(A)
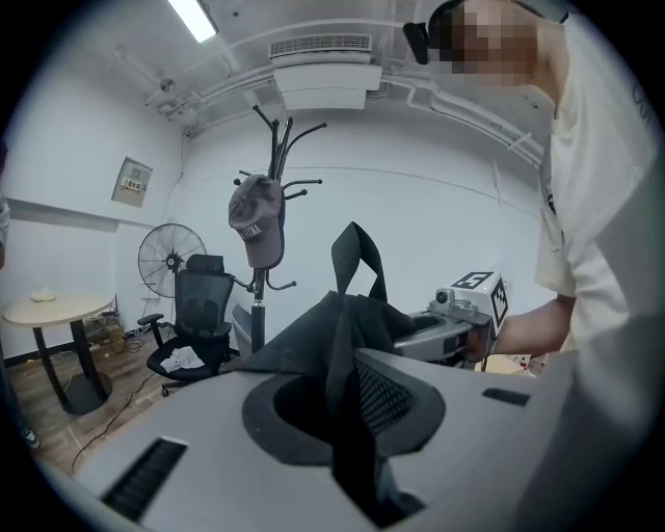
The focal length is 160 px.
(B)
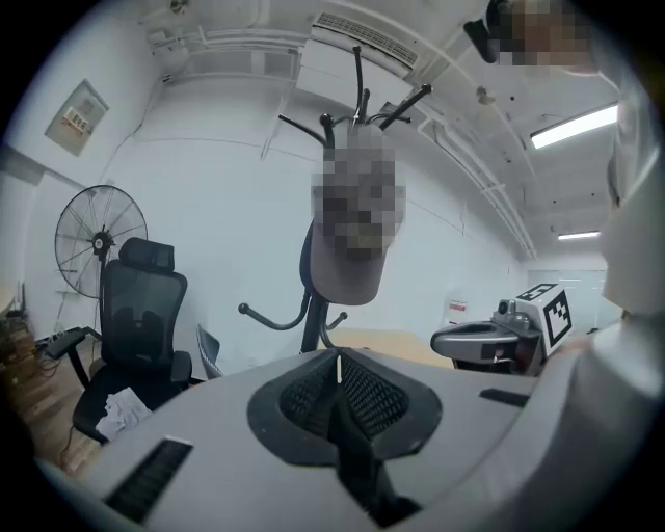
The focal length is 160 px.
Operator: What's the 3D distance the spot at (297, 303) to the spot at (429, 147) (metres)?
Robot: ~2.60 m
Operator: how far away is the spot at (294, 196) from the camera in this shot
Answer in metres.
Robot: ~1.21 m
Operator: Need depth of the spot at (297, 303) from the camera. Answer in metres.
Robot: ~1.22 m
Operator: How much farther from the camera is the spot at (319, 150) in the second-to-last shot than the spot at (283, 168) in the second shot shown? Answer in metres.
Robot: 0.29 m
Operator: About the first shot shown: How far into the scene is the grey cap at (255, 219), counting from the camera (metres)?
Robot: ~0.39 m
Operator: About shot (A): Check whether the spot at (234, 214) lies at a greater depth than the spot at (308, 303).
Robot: No
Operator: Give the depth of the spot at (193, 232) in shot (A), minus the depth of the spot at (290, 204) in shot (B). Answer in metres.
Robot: 0.19 m
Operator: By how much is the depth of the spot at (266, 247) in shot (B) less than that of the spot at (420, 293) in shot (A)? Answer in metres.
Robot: 0.27 m
